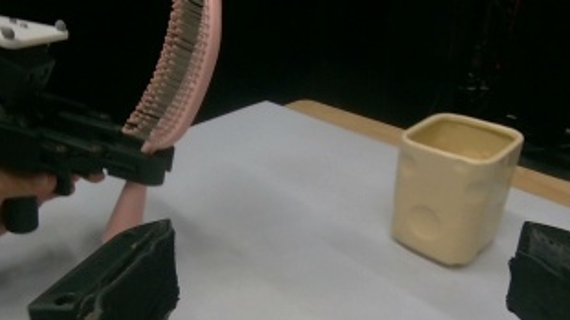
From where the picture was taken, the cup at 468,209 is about 12.4 inches away.
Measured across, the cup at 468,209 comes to 3.8 inches.
